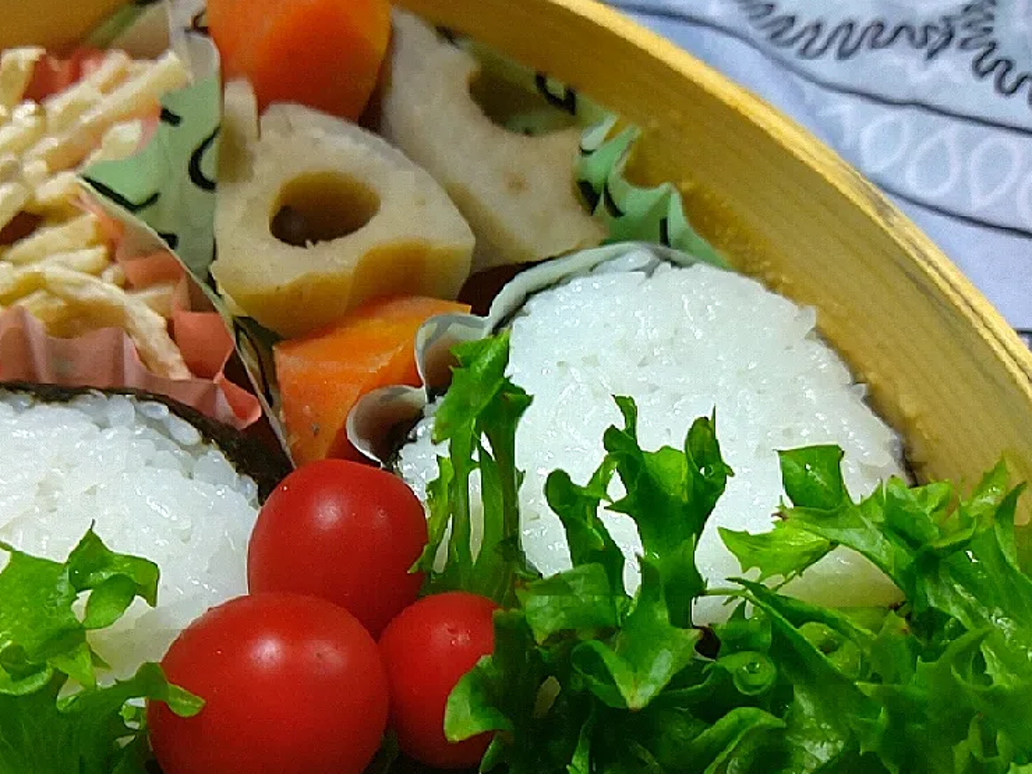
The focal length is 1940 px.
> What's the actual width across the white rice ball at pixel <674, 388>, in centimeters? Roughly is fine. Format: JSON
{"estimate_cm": 6}
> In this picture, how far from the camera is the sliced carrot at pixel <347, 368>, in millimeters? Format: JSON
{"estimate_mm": 281}
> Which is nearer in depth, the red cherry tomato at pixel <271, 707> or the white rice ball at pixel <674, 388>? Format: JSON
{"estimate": "red cherry tomato"}
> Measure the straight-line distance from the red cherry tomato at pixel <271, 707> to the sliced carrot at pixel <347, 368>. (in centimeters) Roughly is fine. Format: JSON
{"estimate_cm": 9}
